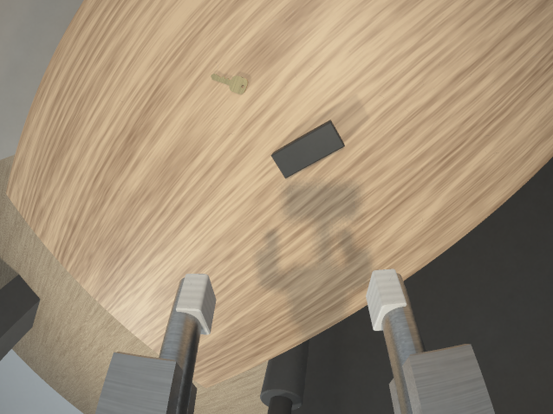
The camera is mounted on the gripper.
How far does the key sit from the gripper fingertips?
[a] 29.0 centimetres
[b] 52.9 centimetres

a

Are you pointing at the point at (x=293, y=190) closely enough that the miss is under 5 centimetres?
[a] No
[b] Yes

a

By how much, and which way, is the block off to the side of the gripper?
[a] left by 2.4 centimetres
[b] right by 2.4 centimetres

b

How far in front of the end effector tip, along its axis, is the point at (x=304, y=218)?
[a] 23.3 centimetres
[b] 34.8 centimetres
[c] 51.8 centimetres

a

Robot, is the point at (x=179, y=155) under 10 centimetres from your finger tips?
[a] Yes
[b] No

b

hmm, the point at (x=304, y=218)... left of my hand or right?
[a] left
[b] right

b

